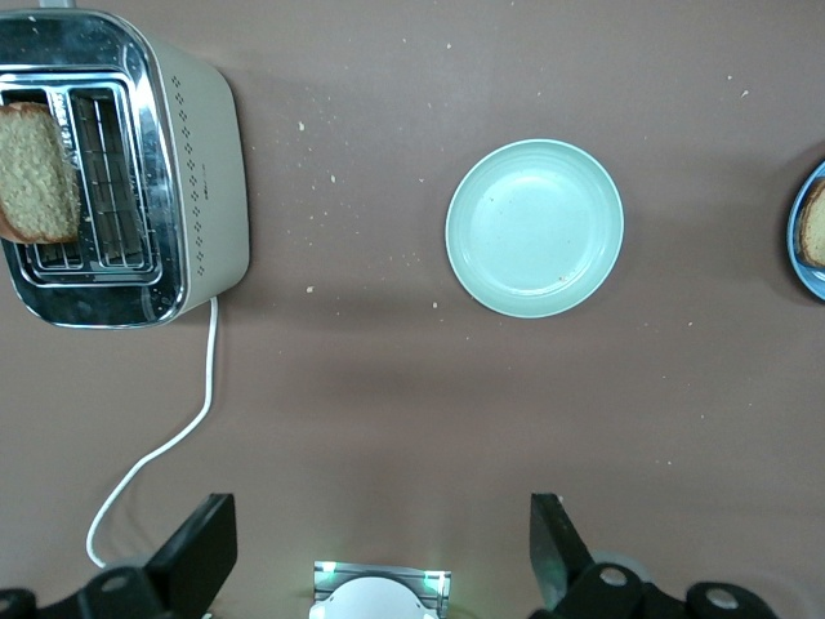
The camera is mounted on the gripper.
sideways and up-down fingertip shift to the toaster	left 19.9 centimetres and up 19.6 centimetres
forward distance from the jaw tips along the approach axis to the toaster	23.5 centimetres
